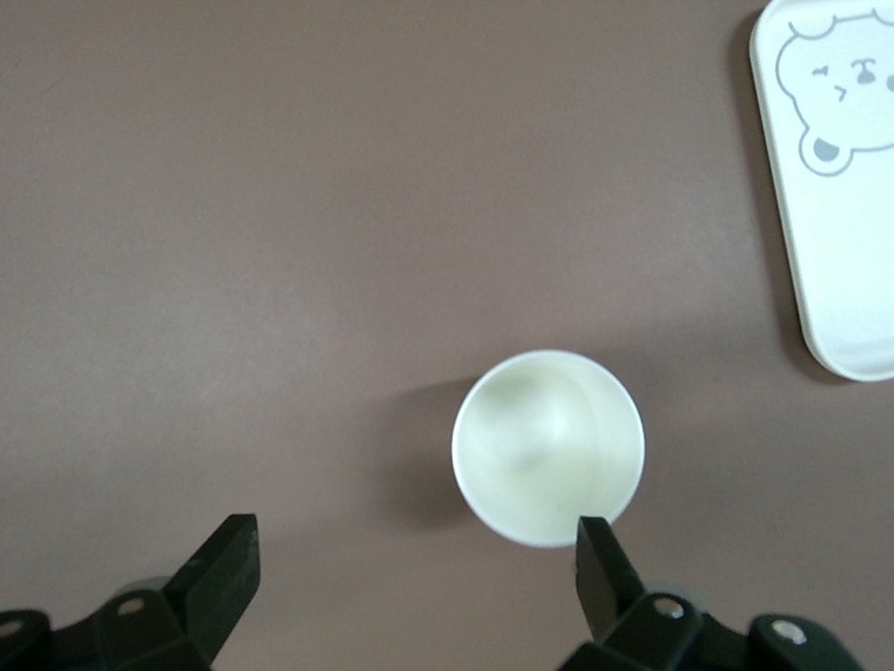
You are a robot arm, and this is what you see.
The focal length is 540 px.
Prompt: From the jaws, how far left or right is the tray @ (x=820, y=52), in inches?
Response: 9 inches right.

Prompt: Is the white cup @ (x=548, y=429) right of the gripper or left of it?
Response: The answer is right.

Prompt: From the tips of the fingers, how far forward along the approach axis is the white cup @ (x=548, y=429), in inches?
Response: Around 5 inches to go.

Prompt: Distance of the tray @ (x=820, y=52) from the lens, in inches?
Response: It's roughly 12 inches from the lens.

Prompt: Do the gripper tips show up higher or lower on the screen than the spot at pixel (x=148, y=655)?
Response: In the image, the gripper tips appear higher than the spot at pixel (x=148, y=655).

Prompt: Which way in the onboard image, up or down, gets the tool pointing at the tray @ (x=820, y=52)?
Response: Up, in the camera frame.

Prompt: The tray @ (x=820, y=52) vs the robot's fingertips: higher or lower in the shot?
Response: The tray @ (x=820, y=52) is higher in the shot.

